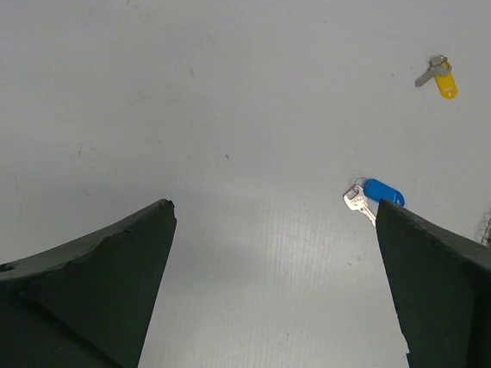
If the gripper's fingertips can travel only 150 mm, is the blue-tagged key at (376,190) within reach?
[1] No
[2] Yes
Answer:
[1] No
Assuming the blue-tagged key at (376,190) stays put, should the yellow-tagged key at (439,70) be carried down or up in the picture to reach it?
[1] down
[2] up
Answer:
[1] down
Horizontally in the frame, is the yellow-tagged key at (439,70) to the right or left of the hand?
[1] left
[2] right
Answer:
[2] right
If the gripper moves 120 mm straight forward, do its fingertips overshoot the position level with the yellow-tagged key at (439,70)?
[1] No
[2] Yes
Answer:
[1] No
